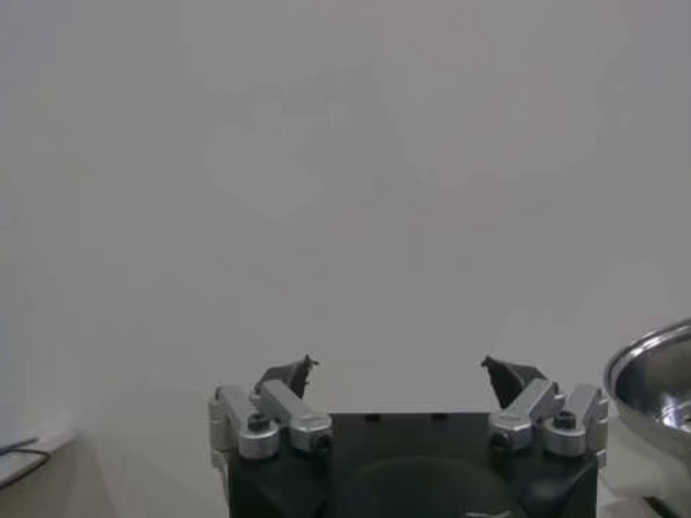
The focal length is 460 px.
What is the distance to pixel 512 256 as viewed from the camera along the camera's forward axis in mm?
582

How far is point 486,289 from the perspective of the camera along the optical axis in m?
0.590

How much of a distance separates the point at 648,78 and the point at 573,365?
371 mm

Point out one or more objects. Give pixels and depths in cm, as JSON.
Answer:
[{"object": "steamer", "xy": [681, 352], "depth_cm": 40.6}]

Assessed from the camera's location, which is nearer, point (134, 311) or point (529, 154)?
point (529, 154)

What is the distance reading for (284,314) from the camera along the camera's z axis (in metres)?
0.619

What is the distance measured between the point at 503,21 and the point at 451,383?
461 millimetres

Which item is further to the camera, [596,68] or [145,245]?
[145,245]

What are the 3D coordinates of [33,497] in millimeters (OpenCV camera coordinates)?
(-440, 336, 674)

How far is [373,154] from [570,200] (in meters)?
0.255

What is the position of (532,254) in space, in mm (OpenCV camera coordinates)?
(240, -6, 579)

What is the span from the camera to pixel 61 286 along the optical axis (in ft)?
2.102

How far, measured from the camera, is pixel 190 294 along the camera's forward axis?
2.057 ft

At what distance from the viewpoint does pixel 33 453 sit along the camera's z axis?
58.6 centimetres

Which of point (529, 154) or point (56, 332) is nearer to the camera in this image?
point (529, 154)

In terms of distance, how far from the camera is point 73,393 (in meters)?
0.655

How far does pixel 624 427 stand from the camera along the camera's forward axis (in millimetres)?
326

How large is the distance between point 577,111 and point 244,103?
416 millimetres
